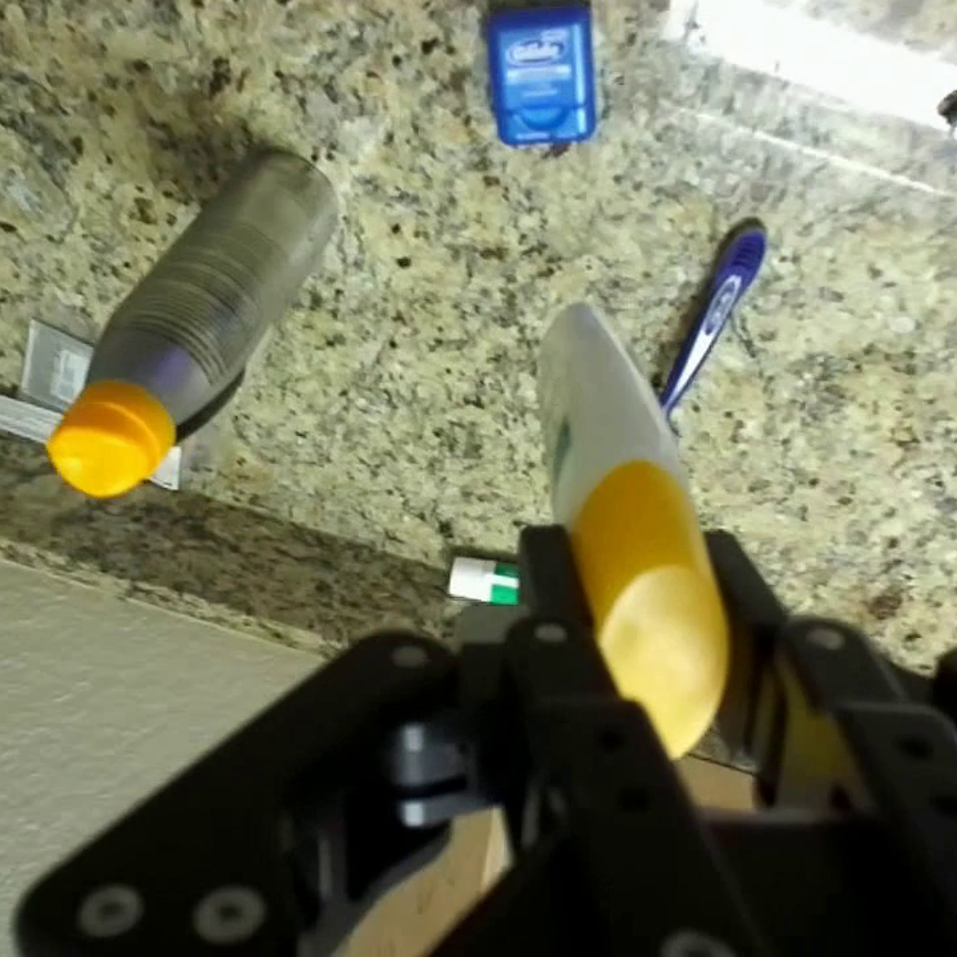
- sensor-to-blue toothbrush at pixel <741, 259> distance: 42.6 cm
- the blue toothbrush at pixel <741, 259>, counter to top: 2.1 cm
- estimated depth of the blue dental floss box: 37.8 cm
